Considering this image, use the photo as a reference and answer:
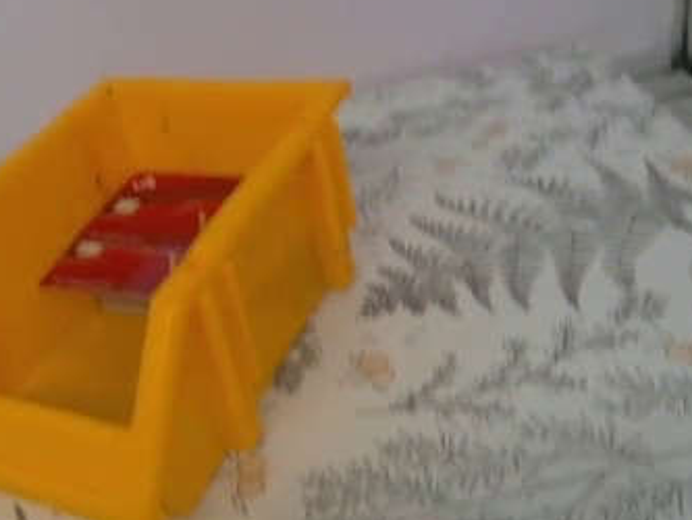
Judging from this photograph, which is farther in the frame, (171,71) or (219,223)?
(171,71)

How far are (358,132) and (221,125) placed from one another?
13.2 cm

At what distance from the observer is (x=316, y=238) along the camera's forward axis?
0.334 m

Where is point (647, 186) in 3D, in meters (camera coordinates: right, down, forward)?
(0.129, -0.032, 0.396)

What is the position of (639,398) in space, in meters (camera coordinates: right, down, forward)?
(0.094, 0.044, 0.296)

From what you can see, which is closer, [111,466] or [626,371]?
[111,466]

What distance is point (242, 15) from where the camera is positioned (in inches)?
19.14

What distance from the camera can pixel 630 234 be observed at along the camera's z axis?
0.370 metres

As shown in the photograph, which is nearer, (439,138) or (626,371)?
(626,371)

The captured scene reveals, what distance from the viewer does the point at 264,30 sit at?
0.492 metres

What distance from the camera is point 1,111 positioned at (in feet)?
1.615

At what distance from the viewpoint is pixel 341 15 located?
1.627 ft

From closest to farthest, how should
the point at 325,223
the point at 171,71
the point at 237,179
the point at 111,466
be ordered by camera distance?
1. the point at 111,466
2. the point at 325,223
3. the point at 237,179
4. the point at 171,71

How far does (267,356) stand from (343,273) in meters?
0.061

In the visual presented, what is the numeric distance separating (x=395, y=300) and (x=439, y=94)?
181 mm

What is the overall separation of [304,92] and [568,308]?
0.419 ft

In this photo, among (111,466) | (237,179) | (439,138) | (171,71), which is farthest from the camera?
(171,71)

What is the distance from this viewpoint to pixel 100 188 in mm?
377

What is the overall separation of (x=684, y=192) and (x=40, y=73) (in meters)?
0.336

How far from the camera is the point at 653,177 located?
40.0 centimetres

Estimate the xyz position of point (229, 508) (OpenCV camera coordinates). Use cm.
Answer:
(-3.7, 7.8, 28.2)

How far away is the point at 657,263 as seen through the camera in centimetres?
35.2
